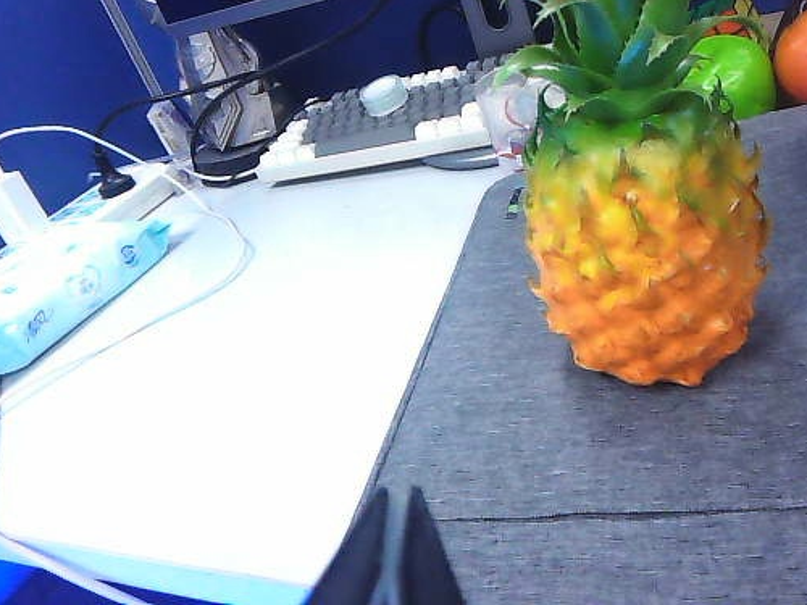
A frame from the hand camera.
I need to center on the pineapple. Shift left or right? Right
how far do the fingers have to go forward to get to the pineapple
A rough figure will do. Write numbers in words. One hundred seventy-seven millimetres
